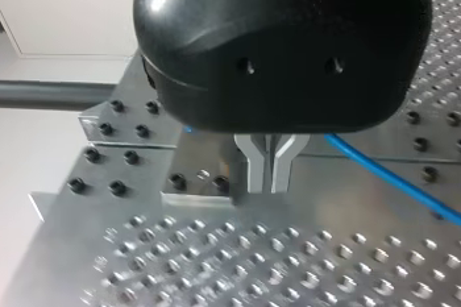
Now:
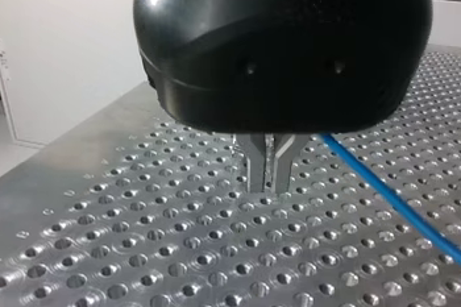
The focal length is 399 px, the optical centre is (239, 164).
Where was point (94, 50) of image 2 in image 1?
out of view
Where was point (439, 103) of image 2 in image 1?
out of view
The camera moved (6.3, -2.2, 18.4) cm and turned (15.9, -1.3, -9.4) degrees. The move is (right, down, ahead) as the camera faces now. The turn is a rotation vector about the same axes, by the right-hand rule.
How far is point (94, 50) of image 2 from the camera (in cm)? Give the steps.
Match in image 1: out of view, so can't triangulate
Estimated depth ≈ 133.7 cm
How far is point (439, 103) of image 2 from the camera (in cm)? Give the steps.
Match in image 1: out of view, so can't triangulate
Estimated depth ≈ 42.0 cm
